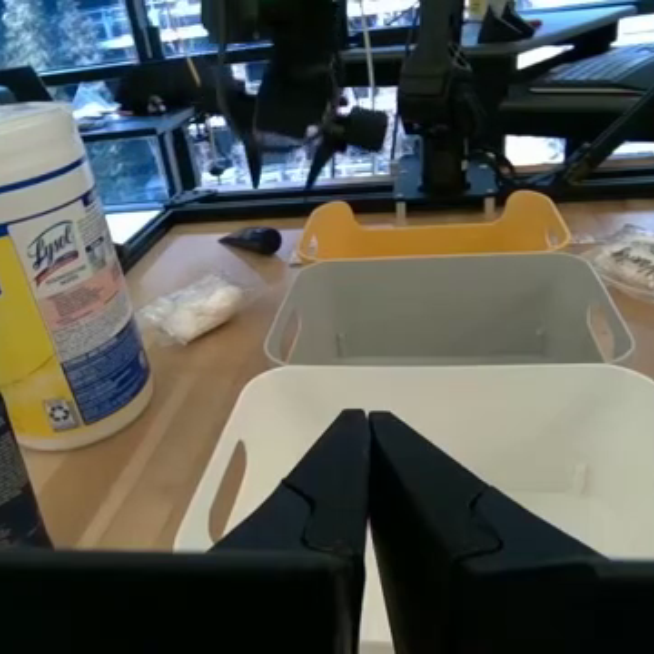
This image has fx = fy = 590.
Estimate the offset from the camera to the blue label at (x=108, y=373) in cm, expressed along x right, y down, z forward. [-13.4, 2.7, 39.4]
